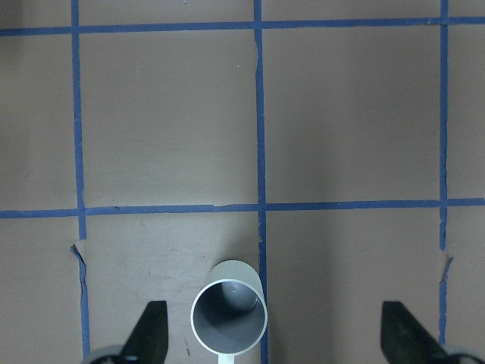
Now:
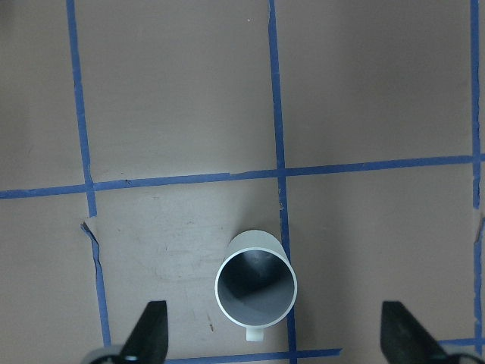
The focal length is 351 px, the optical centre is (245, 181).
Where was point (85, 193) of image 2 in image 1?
[76, 217]
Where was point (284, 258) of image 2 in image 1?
[257, 289]
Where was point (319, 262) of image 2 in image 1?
[294, 294]
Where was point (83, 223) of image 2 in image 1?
[73, 245]
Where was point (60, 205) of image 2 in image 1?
[52, 227]
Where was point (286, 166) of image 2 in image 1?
[267, 201]
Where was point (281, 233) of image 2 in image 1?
[259, 264]
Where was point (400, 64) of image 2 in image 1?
[375, 114]
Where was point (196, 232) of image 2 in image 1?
[179, 259]
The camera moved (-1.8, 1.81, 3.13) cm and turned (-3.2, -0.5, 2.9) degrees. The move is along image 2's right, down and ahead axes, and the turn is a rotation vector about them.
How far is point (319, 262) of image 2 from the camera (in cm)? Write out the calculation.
Match in image 1: (294, 294)
Lens distortion: small
Without the rotation = (294, 294) rotated by (3.2, 0.5, -2.9) degrees = (301, 270)
Shift in x = 301 - 319 = -18 px
Pixels from centre = 301 - 245 = 56 px
Depth = (focal length * move right - pixels from centre * move ahead) / shift = (351 * (-1.8) - 56 * 3.13) / (-18) = (-631.8 - 175.28) / (-18) = -807.08 / (-18) = 44.8 cm
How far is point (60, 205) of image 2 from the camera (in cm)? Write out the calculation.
Match in image 1: (52, 227)
Lens distortion: small
Without the rotation = (52, 227) rotated by (3.2, 0.5, -2.9) degrees = (59, 217)
Shift in y = 217 - 205 = 12 px
Pixels from centre = 217 - 181 = 36 px
Depth = (focal length * move down - pixels from centre * move ahead) / shift = (351 * 1.81 - 36 * 3.13) / 12 = (635.31 - 112.68) / 12 = 522.63 / 12 = 43.6 cm
